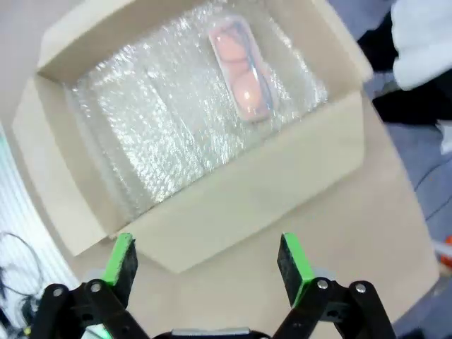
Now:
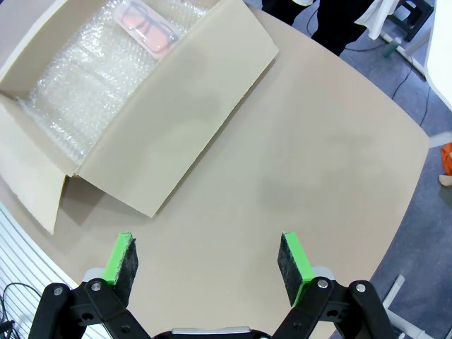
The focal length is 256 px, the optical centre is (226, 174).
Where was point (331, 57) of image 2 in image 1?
[404, 183]
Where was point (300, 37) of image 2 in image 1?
[389, 149]
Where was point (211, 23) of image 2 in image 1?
[320, 126]
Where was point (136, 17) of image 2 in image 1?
[235, 44]
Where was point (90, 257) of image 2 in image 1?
hidden
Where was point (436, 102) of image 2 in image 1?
out of view
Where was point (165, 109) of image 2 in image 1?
[232, 203]
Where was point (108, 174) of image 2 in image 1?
[150, 243]
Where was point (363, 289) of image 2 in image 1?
on the gripper
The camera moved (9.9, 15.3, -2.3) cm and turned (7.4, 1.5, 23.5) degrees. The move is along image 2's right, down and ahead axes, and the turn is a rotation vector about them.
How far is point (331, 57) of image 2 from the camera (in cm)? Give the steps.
Same point in image 1: (404, 183)
Lens distortion: too large to triangulate
Depth ≈ 40.6 cm
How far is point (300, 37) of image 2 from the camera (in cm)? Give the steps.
Same point in image 1: (389, 149)
Lens distortion: too large to triangulate
Depth ≈ 40.9 cm
